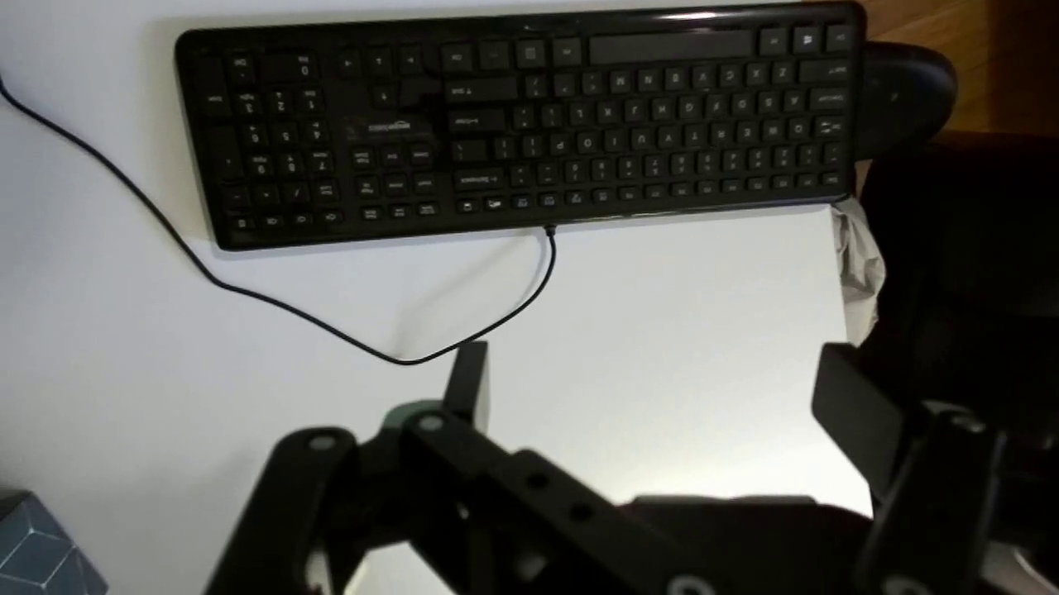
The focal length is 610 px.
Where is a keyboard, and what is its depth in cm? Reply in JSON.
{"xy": [521, 133], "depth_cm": 41.1}
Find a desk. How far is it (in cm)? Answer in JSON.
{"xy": [678, 306], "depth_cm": 49.2}
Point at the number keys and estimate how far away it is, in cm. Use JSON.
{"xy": [284, 133], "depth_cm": 38.8}
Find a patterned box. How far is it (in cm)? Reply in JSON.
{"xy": [45, 545], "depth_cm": 46.7}
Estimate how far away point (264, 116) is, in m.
0.39
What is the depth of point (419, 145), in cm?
40.1
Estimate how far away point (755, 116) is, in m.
0.43
